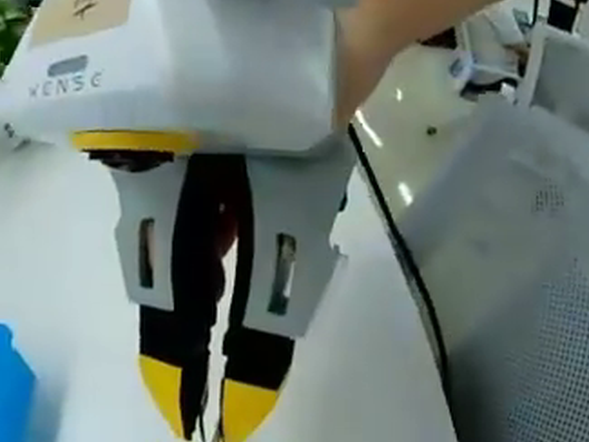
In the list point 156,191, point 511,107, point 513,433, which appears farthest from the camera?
point 511,107

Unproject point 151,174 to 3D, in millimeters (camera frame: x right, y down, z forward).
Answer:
(-47, -16, 122)

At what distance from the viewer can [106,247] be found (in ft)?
1.043

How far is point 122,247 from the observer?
12.9cm

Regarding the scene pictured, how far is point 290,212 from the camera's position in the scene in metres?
0.113

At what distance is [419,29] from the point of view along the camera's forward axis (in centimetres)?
16.0

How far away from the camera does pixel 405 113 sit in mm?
2365

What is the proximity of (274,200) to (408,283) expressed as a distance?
0.223 metres

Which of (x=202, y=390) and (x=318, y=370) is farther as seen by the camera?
(x=318, y=370)

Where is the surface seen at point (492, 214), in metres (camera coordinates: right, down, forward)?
(0.153, -0.008, 0.267)

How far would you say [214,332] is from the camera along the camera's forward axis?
0.256 metres

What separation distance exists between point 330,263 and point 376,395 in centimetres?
15.1

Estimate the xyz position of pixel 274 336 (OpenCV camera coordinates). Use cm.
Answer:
(-0.6, 3.8, 12.3)

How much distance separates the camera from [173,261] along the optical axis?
0.413 ft

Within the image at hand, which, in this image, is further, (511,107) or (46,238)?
(46,238)

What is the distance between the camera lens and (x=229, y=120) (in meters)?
0.062

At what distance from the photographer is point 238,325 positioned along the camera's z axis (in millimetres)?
123

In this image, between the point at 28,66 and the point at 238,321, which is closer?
the point at 28,66

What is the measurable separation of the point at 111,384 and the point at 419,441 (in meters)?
0.202

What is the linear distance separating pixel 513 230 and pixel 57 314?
35.6cm

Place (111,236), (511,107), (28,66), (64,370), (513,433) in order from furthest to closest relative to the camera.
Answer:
(111,236)
(511,107)
(64,370)
(513,433)
(28,66)

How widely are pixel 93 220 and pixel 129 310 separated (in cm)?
13.5

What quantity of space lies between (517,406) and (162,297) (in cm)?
22.8
